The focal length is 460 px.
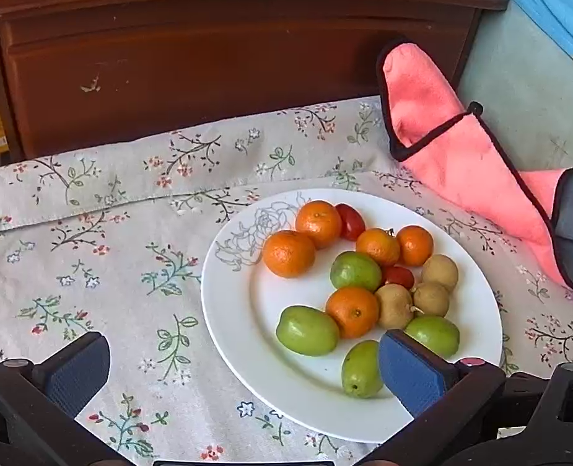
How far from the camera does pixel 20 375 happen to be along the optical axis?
8.4 centimetres

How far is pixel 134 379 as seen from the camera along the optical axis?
242mm

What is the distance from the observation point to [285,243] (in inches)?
11.37

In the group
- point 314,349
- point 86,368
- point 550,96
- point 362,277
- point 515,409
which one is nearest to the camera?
point 515,409

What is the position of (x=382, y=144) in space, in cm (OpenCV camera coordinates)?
(9.2, -8.3, 42.7)

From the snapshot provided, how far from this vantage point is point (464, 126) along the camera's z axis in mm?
401

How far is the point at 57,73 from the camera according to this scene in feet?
0.941

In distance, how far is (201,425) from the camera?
229 millimetres

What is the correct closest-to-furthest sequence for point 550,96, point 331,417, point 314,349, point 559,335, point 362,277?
point 331,417 → point 314,349 → point 362,277 → point 559,335 → point 550,96

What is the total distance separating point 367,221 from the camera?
0.352 metres

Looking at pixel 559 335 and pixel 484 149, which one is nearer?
pixel 559 335

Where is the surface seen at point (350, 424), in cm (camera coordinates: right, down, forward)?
(3.5, 10.0, 22.7)

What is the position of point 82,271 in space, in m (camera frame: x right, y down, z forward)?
(-0.135, 0.026, 0.286)

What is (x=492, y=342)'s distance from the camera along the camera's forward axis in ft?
0.922

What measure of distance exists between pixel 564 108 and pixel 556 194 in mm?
83

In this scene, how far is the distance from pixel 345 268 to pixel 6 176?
0.251 metres

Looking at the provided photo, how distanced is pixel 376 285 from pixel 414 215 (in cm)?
9.6

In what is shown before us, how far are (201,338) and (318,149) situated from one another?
0.648 feet

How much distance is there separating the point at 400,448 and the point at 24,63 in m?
0.322

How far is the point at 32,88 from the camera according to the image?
286mm

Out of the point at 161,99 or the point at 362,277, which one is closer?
the point at 362,277

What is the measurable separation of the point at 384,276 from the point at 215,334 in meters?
0.119

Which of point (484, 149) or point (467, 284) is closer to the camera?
point (467, 284)
